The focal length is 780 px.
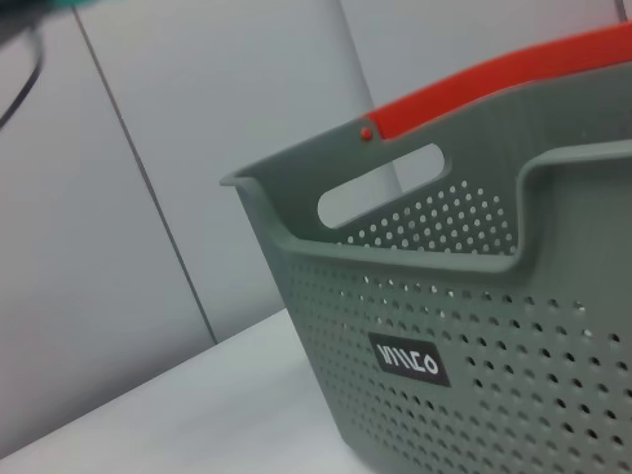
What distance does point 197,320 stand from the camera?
0.859m

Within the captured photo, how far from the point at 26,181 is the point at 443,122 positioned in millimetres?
423

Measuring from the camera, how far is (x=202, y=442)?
61.1 centimetres

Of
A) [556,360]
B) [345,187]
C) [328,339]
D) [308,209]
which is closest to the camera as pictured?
[556,360]

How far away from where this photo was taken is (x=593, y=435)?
11.14 inches

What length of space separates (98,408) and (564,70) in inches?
20.75

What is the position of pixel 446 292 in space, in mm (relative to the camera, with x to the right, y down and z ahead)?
(52, 22, 315)

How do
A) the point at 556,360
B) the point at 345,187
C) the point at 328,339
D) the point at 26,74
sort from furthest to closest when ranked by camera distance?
the point at 345,187 > the point at 26,74 > the point at 328,339 > the point at 556,360

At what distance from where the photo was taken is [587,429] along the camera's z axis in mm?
284

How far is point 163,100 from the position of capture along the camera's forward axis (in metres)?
0.819

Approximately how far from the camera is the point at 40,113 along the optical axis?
2.514ft

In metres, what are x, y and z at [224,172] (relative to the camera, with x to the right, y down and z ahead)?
(-0.100, -0.071, 0.857)

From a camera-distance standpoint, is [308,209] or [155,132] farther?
[155,132]

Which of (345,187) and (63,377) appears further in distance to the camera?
(345,187)

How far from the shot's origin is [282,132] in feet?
2.888

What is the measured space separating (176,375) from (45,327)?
140mm

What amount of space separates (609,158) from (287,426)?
415 mm

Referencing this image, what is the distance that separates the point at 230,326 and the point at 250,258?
7.9 centimetres

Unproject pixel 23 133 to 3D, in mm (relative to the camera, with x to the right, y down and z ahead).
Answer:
(-283, -100, 761)

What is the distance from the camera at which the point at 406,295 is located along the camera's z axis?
1.120 ft

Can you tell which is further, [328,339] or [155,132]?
[155,132]

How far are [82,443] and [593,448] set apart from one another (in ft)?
1.721

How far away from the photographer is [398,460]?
1.404 ft
